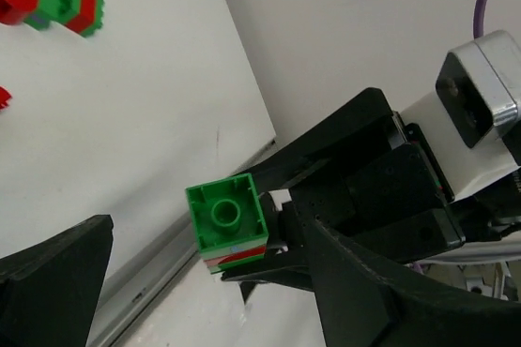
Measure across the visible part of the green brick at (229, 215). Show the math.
True size ≈ 3.2 cm
Edge pixels: (193, 225), (260, 208)
Apparent size = √((260 - 193)² + (225 - 208)²) = 69 px
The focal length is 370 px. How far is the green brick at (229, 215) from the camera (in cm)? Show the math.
Distance = focal length · true size / apparent size = 370 · 3.2 / 69 = 17.2 cm
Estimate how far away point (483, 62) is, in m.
0.16
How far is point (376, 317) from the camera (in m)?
0.08
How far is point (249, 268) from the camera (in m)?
0.21
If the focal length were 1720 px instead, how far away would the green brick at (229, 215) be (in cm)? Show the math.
Distance = focal length · true size / apparent size = 1720 · 3.2 / 69 = 79.8 cm
